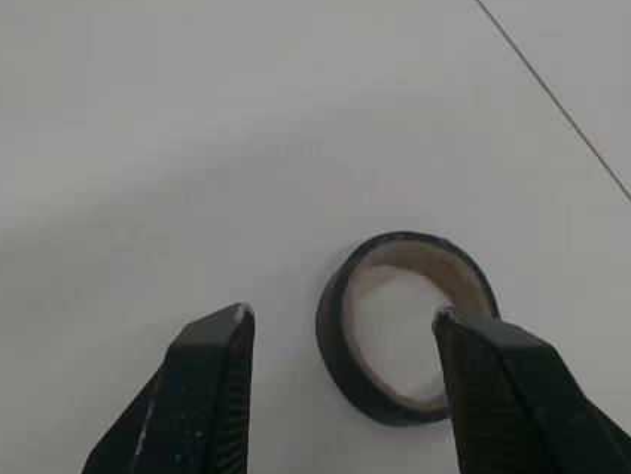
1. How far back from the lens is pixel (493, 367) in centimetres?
about 7.3cm
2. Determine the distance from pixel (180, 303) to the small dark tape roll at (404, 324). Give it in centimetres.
about 5.0cm
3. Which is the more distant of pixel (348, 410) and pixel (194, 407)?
pixel (348, 410)
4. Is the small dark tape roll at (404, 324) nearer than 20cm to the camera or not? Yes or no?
yes
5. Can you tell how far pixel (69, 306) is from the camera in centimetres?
about 11.4cm
